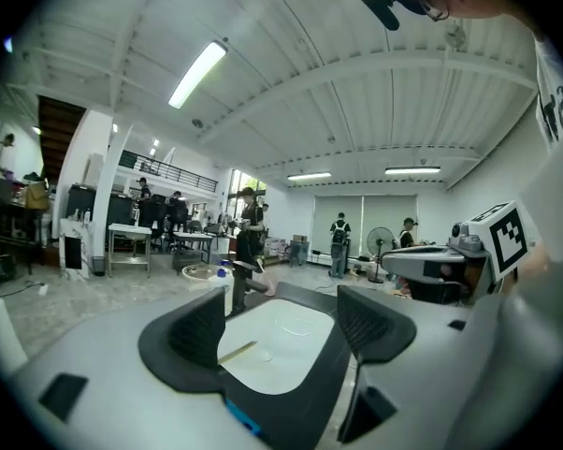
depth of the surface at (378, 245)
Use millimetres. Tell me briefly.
The surface at (378, 245) lies at roughly 3534 mm from the camera.
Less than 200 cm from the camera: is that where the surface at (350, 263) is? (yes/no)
No.
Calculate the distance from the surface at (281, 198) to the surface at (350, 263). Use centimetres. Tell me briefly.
As the crow flies, the surface at (281, 198) to the surface at (350, 263) is 378.3 cm.
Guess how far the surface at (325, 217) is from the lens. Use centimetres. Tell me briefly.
The distance from the camera to the surface at (325, 217) is 514.9 cm.
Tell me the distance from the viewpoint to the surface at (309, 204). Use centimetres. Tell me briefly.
From the lens, the surface at (309, 204) is about 543.3 cm away.
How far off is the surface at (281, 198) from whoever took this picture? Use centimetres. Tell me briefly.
The camera is separated from the surface at (281, 198) by 612.3 cm.
